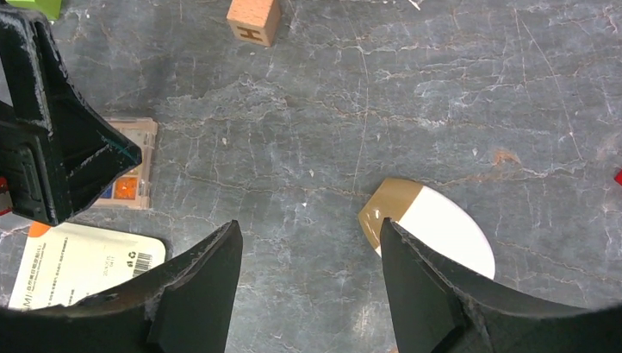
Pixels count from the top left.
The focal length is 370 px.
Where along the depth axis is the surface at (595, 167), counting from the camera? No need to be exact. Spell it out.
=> twenty-seven centimetres
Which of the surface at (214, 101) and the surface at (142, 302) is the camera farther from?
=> the surface at (214, 101)
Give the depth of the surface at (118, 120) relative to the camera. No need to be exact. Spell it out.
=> twenty-nine centimetres
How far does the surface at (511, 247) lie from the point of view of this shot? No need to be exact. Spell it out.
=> twenty-six centimetres
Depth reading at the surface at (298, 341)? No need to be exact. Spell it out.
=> twenty-six centimetres
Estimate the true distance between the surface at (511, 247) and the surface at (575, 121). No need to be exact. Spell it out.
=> eleven centimetres
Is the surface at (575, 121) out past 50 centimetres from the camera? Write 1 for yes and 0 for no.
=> 0
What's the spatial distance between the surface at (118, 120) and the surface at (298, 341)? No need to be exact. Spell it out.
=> twenty-two centimetres
